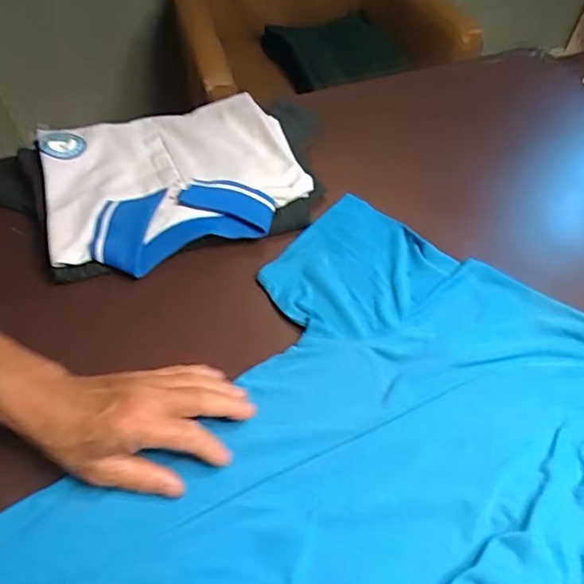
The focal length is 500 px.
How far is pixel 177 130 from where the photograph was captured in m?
0.683

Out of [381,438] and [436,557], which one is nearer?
[436,557]

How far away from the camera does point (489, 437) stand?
0.449 meters

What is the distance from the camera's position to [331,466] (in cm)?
42.5

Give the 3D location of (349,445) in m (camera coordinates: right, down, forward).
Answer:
(0.051, 0.135, 0.437)

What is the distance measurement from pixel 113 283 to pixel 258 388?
8.38 inches

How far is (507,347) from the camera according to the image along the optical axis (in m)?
0.507

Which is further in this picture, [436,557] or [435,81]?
[435,81]

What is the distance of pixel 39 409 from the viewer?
380mm

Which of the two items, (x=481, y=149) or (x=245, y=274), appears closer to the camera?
(x=245, y=274)

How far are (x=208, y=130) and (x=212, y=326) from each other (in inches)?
11.23

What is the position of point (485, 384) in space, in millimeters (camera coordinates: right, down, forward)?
(188, 90, 480)

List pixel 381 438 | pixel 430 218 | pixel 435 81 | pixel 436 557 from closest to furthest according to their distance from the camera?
pixel 436 557 < pixel 381 438 < pixel 435 81 < pixel 430 218

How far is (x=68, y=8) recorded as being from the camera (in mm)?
1216

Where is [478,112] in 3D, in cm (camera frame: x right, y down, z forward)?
(36.7, -35.3, 97.5)

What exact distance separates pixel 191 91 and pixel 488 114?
2.384ft

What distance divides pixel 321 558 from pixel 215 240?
33.7cm

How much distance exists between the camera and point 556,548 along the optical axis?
38.8cm

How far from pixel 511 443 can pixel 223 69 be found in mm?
1003

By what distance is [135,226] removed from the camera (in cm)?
55.8

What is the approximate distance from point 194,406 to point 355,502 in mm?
155

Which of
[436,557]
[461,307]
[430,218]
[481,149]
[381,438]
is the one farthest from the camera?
[430,218]

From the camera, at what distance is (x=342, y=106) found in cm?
87.2
